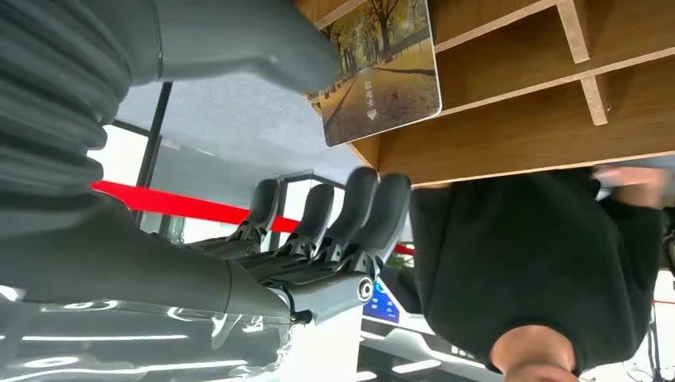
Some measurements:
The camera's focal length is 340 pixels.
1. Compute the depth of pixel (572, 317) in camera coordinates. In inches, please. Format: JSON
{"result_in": 20.2}
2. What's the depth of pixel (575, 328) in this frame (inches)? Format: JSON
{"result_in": 20.1}
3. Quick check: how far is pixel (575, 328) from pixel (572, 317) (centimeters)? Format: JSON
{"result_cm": 1.7}
